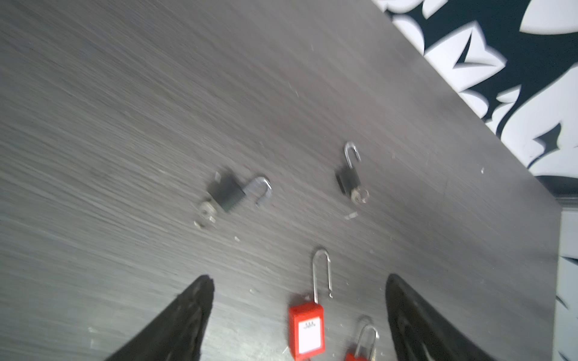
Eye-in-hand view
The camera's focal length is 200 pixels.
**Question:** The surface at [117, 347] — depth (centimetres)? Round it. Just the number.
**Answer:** 18

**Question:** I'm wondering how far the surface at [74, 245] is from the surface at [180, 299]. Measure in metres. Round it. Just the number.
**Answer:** 0.19

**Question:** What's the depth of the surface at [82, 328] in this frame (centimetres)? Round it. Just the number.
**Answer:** 18

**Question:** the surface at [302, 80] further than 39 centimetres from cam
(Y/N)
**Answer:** N

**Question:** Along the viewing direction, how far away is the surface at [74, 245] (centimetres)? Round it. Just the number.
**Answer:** 18

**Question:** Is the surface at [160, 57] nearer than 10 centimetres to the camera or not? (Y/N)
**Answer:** N

